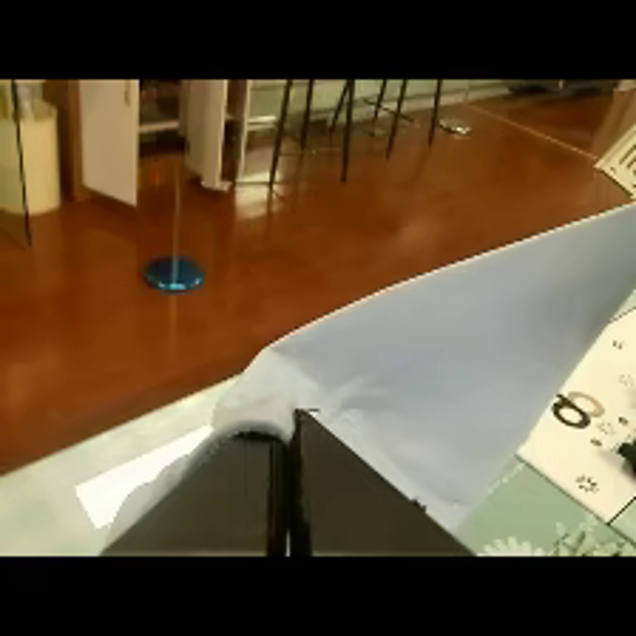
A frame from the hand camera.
### Which has more distance from the camera: point (628, 526) or point (552, 427)? Reply in plain English.
Point (552, 427) is the farther one.

### Depth ordering question: point (112, 501) in front of point (523, 472) relative to the camera? (Y/N)
Y

### Work out how far point (631, 415) is from the camera's viewpoint. Give it in mm. Reply in plain English.
Close to 1214 millimetres.

